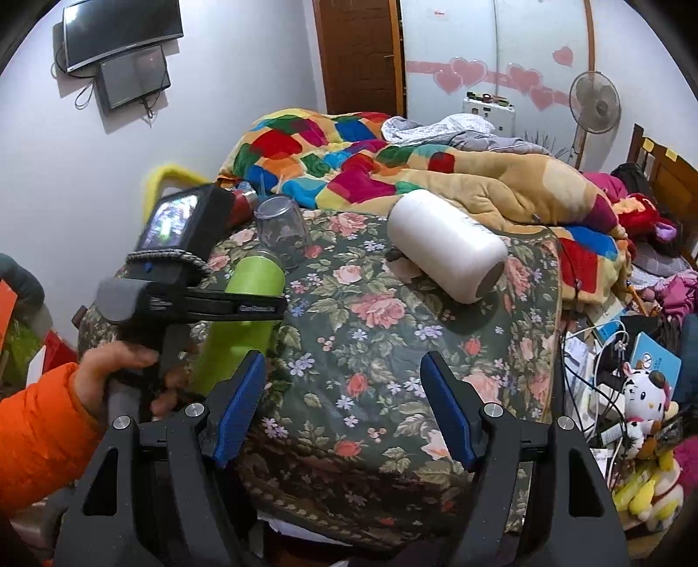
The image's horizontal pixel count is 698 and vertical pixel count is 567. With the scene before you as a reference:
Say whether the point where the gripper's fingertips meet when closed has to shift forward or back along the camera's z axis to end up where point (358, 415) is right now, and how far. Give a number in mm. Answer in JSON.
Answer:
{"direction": "forward", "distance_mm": 100}

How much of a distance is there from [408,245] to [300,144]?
71.6 cm

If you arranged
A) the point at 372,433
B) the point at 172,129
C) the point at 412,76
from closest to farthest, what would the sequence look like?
the point at 372,433 → the point at 172,129 → the point at 412,76

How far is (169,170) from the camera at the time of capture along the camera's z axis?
116.1cm

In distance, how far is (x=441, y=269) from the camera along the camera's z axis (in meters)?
0.270

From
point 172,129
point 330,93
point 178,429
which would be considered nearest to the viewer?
point 178,429

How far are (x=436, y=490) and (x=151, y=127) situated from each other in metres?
1.717

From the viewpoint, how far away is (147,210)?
111.2 centimetres

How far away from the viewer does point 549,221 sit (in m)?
0.496

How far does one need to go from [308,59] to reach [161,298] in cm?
308.9

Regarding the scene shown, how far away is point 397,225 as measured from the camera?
30.7cm

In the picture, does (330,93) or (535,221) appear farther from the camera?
(330,93)

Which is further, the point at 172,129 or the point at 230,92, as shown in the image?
the point at 230,92

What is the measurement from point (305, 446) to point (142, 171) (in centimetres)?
151.0

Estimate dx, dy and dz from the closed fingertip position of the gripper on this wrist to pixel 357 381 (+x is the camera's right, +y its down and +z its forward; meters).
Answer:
(0.015, 0.054, 0.123)

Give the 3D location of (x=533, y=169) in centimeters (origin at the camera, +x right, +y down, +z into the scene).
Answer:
(47.3, -29.3, 48.8)

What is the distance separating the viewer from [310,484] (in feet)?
0.952

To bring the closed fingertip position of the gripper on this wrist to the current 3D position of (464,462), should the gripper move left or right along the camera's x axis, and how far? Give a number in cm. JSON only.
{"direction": "right", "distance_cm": 3.5}

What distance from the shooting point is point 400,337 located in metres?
0.277

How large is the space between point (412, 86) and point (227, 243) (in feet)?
6.685

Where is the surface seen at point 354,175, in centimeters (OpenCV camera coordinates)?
(3.7, -29.8, 66.8)

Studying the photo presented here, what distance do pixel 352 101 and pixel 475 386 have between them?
2981 millimetres

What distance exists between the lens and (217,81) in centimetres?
126.0

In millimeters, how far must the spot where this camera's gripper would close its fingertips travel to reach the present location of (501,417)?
80

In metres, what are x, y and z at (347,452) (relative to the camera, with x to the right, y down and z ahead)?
(0.007, 0.145, 0.208)

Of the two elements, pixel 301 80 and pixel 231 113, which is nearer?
pixel 231 113

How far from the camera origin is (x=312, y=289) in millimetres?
338
